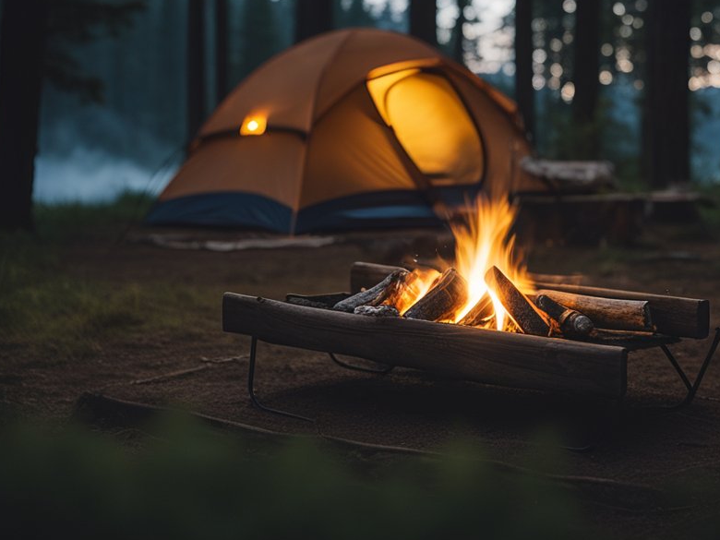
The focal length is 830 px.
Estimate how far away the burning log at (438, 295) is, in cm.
394.1
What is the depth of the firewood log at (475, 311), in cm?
401.2
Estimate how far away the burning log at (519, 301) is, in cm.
379.7
